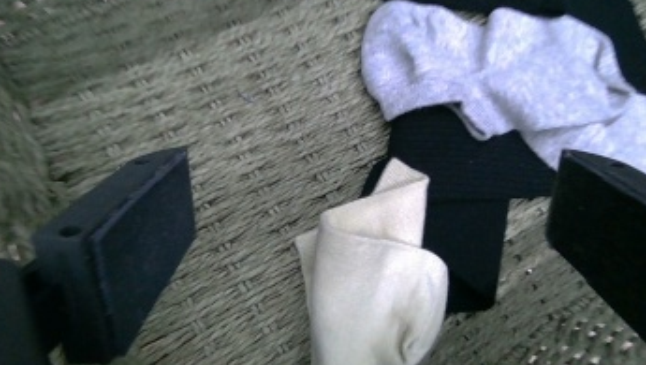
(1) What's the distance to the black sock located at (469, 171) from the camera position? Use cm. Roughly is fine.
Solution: 20
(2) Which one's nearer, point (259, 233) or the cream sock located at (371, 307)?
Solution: cream sock located at (371, 307)
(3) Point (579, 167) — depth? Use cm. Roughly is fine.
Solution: 8
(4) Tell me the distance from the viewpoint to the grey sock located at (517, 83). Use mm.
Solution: 196
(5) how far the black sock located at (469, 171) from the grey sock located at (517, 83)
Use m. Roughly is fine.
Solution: 0.05
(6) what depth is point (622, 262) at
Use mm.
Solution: 73
